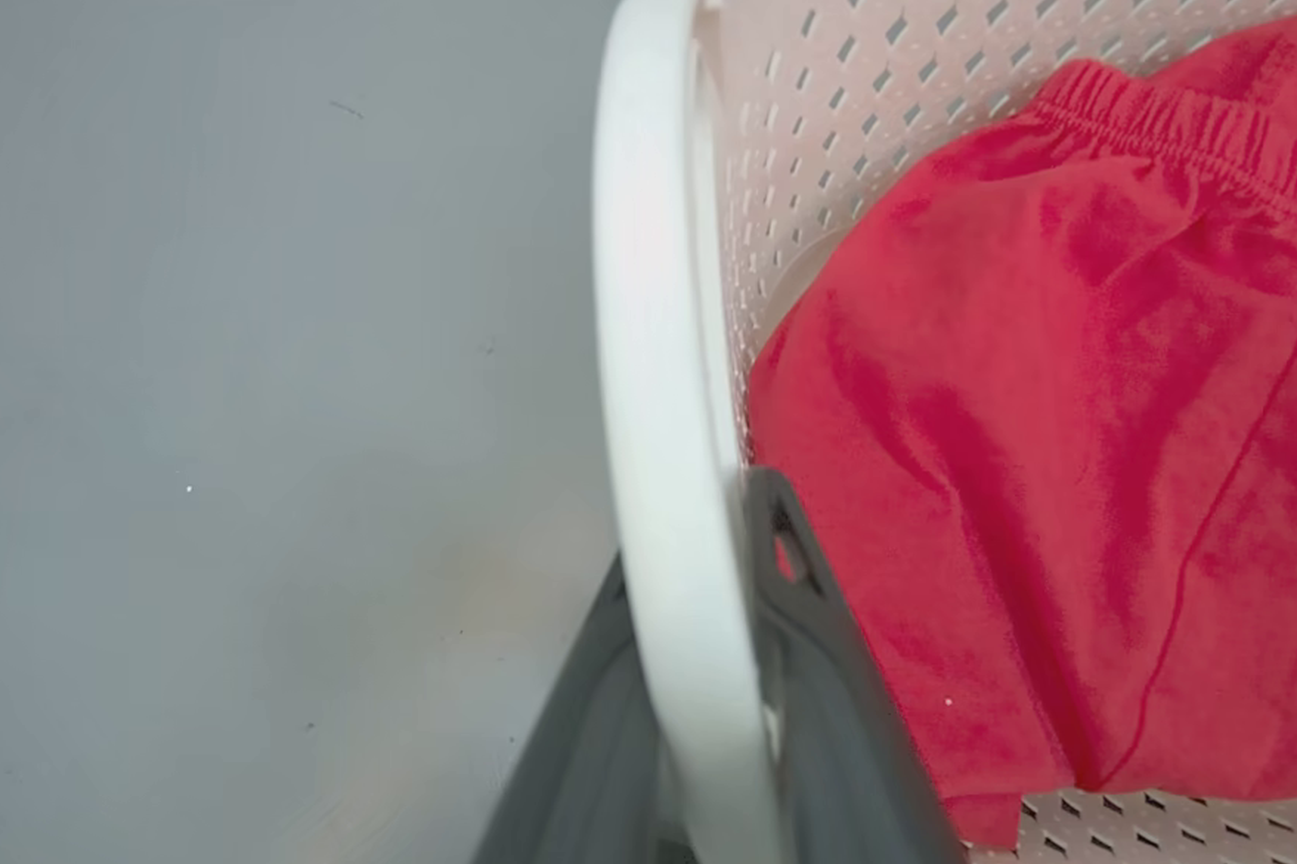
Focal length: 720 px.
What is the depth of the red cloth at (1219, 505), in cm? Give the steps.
Physical span ~ 17.9 cm
Opposite edges: (1156, 76), (1263, 798)
Apparent span = sqrt((1263 - 1156)**2 + (798 - 76)**2) = 730 px
Depth = focal length * physical span / apparent span = 720 * 17.9 / 730 = 17.7 cm
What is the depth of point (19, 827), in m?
0.29
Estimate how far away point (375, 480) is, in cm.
33.1
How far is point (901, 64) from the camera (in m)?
0.17
